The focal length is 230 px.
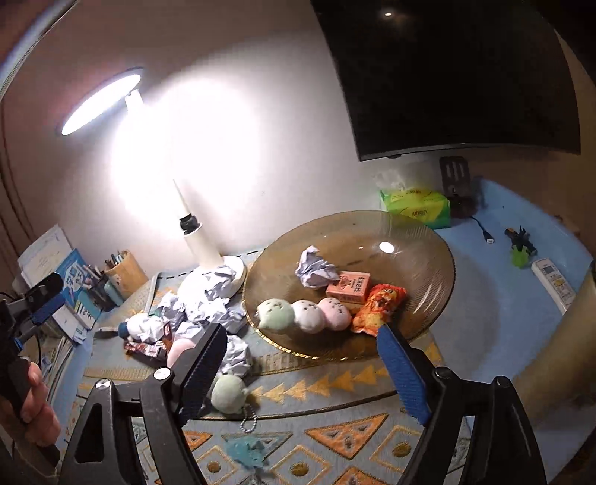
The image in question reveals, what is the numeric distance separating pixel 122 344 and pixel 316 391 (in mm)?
439

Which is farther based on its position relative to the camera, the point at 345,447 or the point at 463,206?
the point at 463,206

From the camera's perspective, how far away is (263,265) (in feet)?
1.126

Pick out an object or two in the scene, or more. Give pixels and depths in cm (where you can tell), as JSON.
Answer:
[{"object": "three-ball plush", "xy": [306, 315], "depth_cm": 25.9}, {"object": "remote", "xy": [552, 283]}, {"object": "orange snack pack", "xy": [378, 307], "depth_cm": 26.7}, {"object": "brown glass bowl", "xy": [428, 261]}, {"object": "paper ball", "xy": [317, 270], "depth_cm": 32.7}, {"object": "dark monitor", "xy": [447, 75]}]

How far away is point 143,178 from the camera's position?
397mm

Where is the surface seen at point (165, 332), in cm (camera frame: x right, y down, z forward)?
(-22.4, 11.3, 32.3)

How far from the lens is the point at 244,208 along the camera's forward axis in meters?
0.466

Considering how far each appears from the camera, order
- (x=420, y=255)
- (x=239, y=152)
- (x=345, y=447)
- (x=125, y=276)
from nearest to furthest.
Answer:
(x=345, y=447), (x=420, y=255), (x=239, y=152), (x=125, y=276)

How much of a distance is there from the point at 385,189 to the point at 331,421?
0.410m

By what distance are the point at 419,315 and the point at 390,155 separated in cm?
24.7

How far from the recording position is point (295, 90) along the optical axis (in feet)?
1.098

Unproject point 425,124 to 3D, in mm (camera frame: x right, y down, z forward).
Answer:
(203, -226, 281)

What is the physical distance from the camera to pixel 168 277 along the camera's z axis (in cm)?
53.3

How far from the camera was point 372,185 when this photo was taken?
0.454m

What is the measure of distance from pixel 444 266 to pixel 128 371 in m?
0.541

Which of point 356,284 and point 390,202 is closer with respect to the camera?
point 356,284

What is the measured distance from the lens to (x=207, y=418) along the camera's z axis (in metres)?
0.225

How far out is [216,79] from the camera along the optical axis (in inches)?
11.99
